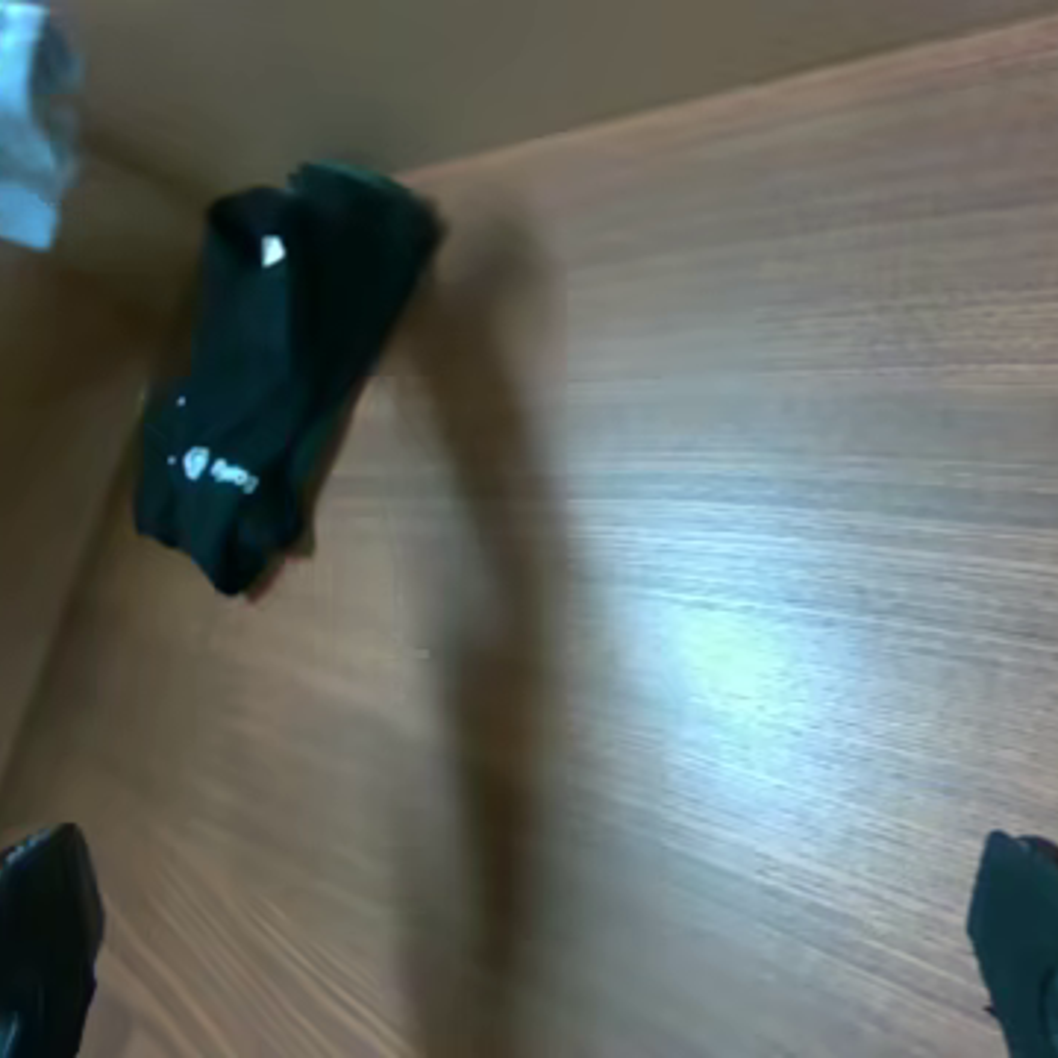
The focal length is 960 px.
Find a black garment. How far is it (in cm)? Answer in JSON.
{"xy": [315, 251], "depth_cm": 64.0}
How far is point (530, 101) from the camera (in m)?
0.58
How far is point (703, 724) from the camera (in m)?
0.40
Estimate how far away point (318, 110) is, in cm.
66.6
